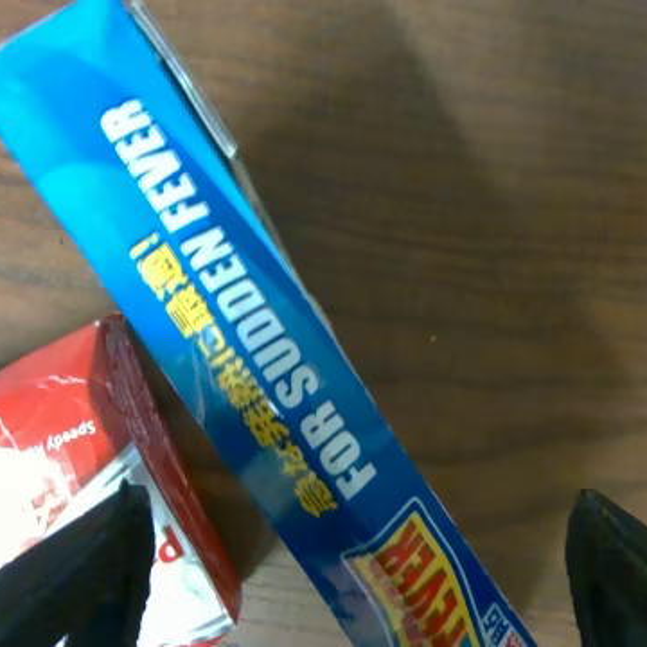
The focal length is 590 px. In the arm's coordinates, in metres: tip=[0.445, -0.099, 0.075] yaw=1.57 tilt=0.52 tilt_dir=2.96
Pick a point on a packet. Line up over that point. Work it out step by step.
Packet: at (90, 105)
Where the gripper would land: (358, 535)
Offset right in the picture ≈ -0.037 m
Offset up in the picture ≈ 0.060 m
Picture right, in the arm's axes = (cos(yaw), sin(yaw)) = (cos(1.57), sin(1.57)) = (0.001, 1.000)
Picture up, in the arm's axes = (-sin(yaw), cos(yaw)) = (-1.000, 0.001)
Move = offset right × picture right + offset up × picture up = -0.037 × (0.001, 1.000) + 0.060 × (-1.000, 0.001) = (-0.060, -0.037) m
New position = tip + move = (0.445, -0.099) + (-0.060, -0.037) = (0.385, -0.136) m
Distance to move = √((-0.060)² + (-0.037)²) = 0.070 m
Lined up before the move (within 0.02 m)? 0.070 ≥ 0.02, so no
